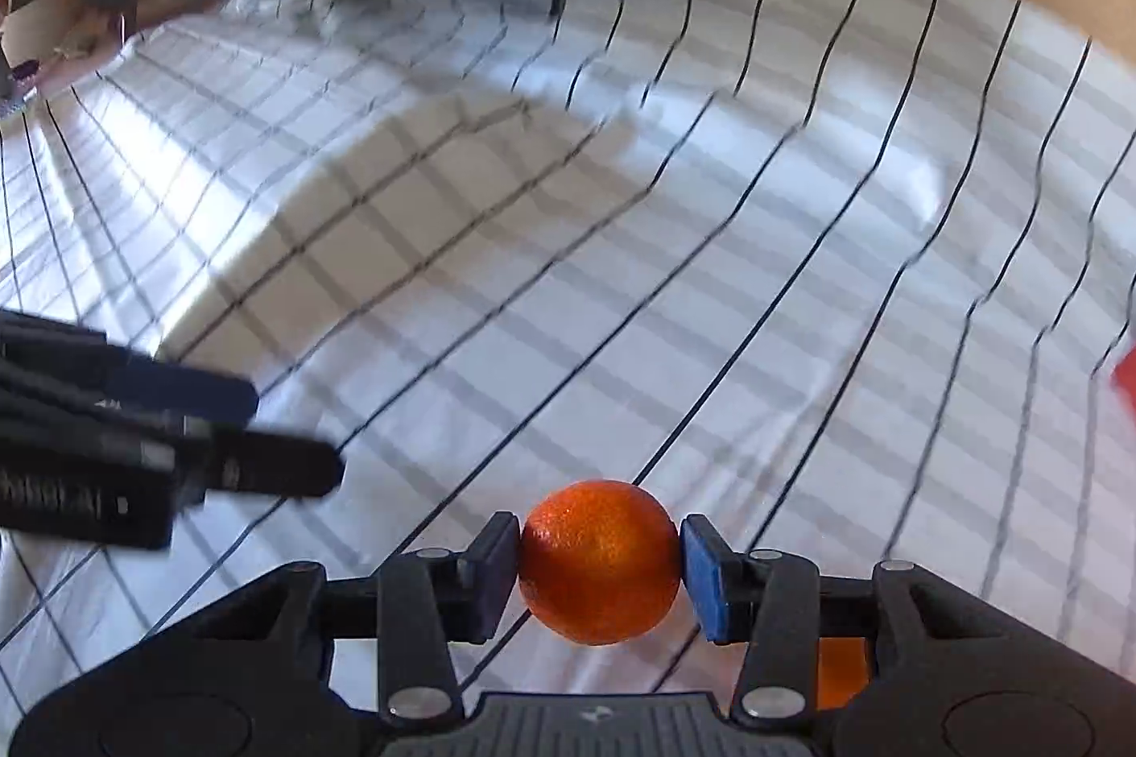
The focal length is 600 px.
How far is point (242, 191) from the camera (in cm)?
25.5
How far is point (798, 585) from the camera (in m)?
0.09
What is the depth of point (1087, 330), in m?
0.26
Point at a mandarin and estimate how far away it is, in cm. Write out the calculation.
Location: (601, 545)
Endpoints: (518, 562), (680, 562)
Span in the image = 680 - 518 = 162 px
Actual span ≈ 3.4 cm
Depth = focal length · actual span / span in the image = 600 · 3.4 / 162 = 12.6 cm
